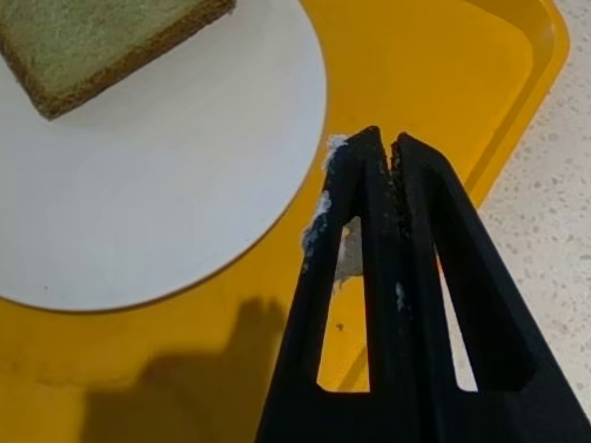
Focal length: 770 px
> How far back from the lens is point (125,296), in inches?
12.9 in
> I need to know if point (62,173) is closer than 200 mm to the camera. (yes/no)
No
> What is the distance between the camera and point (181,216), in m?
0.341 m
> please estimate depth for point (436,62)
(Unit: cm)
37.3 cm
